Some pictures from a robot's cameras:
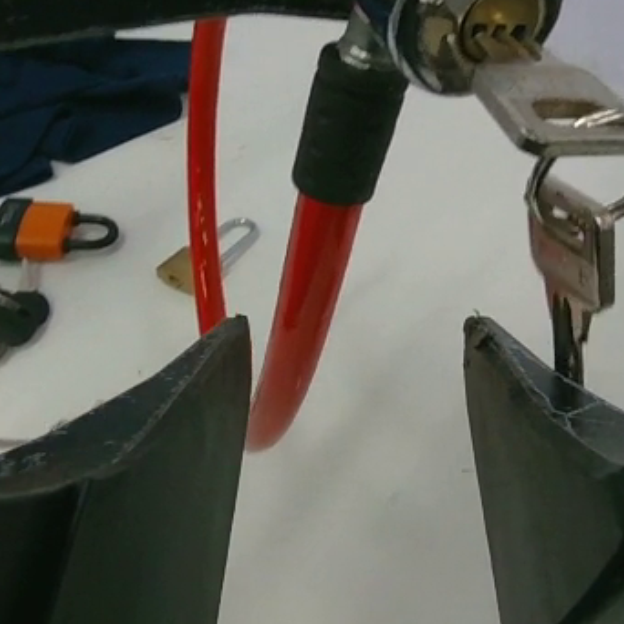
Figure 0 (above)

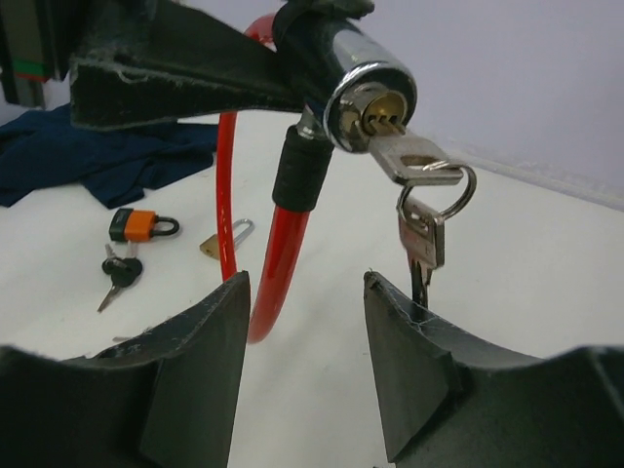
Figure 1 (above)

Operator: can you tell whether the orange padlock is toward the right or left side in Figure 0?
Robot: left
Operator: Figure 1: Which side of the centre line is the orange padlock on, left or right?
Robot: left
